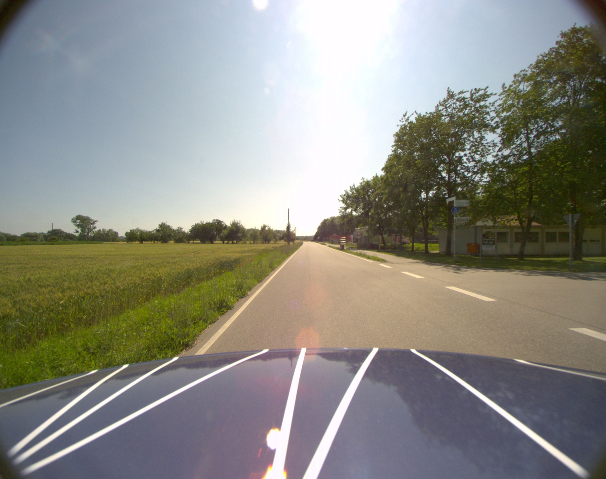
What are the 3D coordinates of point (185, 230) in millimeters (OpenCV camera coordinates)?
(-40721, -3850, 73135)

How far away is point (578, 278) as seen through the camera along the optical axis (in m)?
8.32

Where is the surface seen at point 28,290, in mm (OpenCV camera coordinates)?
(-5809, 1012, 4483)

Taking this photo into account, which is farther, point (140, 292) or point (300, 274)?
point (300, 274)

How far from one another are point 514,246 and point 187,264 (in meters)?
27.8

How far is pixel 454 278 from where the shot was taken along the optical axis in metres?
8.38

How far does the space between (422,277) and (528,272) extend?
5.88 m

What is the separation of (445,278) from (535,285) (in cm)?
251

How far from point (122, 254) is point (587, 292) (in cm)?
2848

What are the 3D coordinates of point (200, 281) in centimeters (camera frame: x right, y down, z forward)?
(-387, 148, 796)

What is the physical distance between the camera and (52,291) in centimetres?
453

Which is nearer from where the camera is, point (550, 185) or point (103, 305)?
point (103, 305)

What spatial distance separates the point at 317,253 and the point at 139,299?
786 inches

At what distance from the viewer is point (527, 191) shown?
1427 cm

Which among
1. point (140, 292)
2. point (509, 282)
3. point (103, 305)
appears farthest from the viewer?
point (509, 282)

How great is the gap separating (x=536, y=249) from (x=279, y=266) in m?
25.1

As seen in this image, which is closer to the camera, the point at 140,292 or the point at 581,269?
the point at 140,292

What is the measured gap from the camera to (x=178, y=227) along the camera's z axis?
78374mm

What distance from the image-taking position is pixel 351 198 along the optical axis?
130 feet

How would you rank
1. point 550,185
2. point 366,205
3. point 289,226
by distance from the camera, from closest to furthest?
1. point 550,185
2. point 366,205
3. point 289,226

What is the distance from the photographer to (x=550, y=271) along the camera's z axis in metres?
9.91

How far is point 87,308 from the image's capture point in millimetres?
4122

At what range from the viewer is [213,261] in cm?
968
